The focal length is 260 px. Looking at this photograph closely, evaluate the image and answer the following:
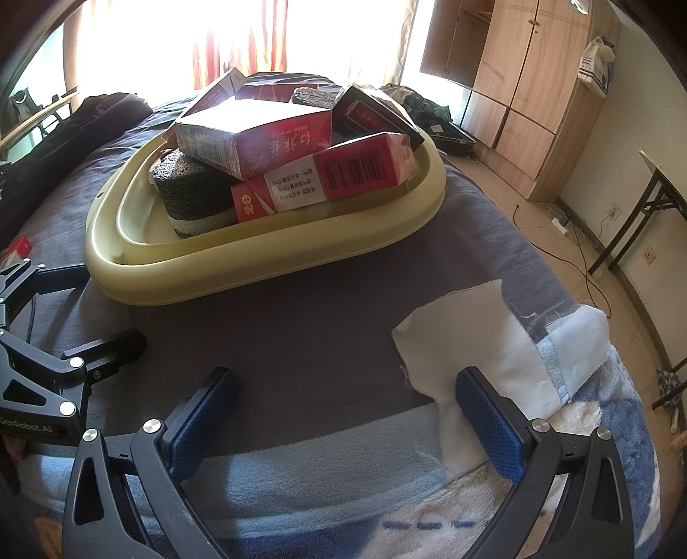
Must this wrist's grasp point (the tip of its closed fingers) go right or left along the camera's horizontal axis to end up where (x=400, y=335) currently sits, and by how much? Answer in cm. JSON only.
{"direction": "right", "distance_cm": 2.6}

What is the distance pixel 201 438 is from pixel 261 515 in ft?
0.14

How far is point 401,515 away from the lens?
0.08 m

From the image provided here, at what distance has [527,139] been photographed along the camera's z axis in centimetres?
105.6

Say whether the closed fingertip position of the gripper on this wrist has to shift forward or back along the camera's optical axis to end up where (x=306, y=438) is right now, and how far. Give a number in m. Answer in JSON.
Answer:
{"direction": "back", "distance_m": 0.030}

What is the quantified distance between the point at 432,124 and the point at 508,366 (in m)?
1.65

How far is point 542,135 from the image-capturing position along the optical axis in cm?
95.7

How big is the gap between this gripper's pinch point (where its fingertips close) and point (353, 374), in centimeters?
1.0

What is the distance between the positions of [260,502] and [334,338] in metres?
0.09

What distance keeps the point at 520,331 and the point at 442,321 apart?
0.06 meters

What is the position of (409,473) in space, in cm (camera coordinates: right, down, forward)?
(2.6, 7.6, 9.2)

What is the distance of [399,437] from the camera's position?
0.10 metres

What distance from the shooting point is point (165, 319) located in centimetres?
12.5

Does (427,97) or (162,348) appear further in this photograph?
(427,97)

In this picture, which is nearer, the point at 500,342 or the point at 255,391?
the point at 255,391

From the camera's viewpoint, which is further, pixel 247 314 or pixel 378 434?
pixel 247 314

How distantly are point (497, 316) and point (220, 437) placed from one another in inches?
6.55

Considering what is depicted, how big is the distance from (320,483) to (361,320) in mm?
82

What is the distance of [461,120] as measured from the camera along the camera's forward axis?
4.705ft

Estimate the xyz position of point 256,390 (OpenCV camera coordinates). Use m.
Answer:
(-0.041, 0.044, 0.110)

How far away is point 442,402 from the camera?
0.11 metres

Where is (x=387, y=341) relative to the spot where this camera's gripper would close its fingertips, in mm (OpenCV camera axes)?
(19, -12, 3)

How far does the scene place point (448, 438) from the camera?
102 millimetres

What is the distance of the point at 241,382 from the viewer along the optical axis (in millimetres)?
111

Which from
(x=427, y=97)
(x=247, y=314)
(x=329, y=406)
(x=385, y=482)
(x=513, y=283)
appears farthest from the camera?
(x=427, y=97)

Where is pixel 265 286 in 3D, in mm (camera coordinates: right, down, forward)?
(-46, -3, 146)

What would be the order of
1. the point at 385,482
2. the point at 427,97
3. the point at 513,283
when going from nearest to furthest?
the point at 385,482 < the point at 513,283 < the point at 427,97
